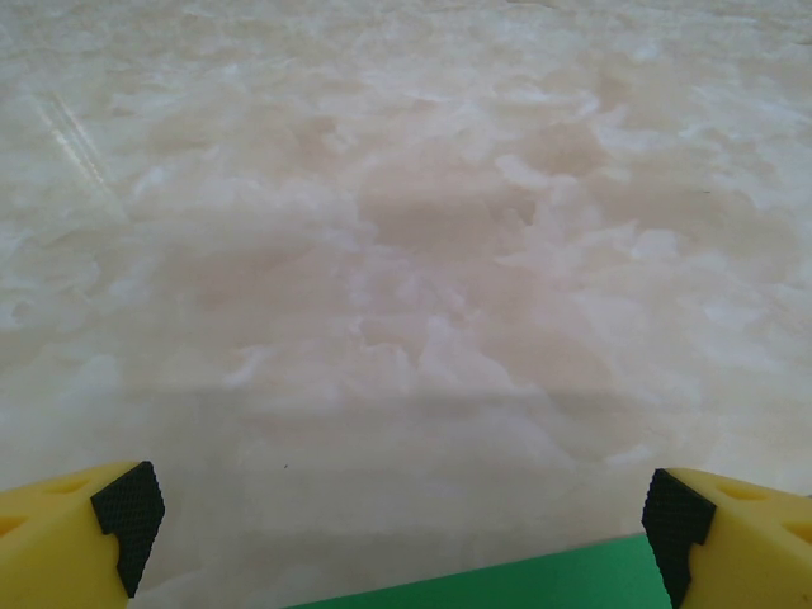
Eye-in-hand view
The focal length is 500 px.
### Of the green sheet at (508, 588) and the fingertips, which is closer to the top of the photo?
the fingertips

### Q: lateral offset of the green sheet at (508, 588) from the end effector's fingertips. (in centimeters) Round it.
right 3cm

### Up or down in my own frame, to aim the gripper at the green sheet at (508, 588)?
down

